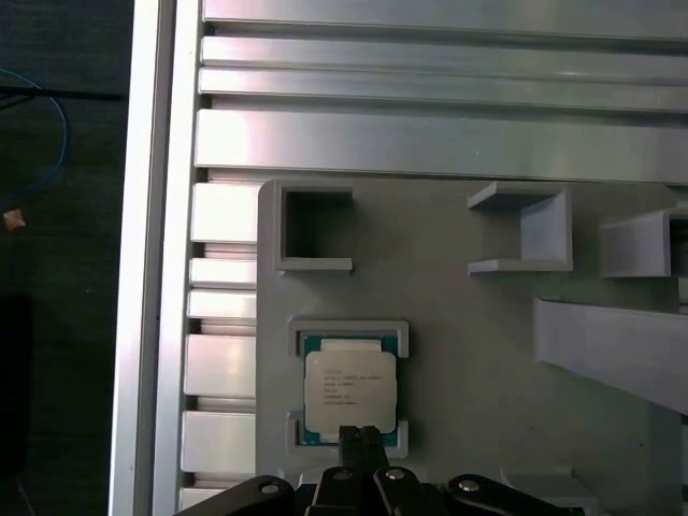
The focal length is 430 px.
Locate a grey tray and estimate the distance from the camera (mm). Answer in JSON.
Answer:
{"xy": [484, 431], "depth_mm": 214}

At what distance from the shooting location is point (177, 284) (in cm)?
22.1

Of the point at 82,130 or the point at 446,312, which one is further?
the point at 82,130

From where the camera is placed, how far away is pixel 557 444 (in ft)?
0.703

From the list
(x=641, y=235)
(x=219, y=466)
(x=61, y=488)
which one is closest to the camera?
(x=641, y=235)

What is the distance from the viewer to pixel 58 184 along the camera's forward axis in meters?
1.060

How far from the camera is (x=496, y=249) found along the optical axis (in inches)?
8.55

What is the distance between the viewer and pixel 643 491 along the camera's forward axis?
0.214 meters

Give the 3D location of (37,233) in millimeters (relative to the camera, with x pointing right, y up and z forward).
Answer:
(-772, 74, 1055)

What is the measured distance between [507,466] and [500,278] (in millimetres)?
95

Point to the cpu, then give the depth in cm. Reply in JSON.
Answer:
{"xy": [349, 388], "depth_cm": 19.8}

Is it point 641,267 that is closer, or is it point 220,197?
point 641,267

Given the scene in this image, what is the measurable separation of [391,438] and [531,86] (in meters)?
0.196

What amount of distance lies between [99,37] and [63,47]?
9.5cm

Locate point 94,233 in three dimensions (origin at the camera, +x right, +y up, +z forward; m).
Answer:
(-0.628, 0.074, 1.056)

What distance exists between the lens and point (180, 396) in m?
0.220

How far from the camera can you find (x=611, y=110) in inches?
8.92

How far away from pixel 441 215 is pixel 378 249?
3.7 centimetres

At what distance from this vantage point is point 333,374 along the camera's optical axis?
0.198m
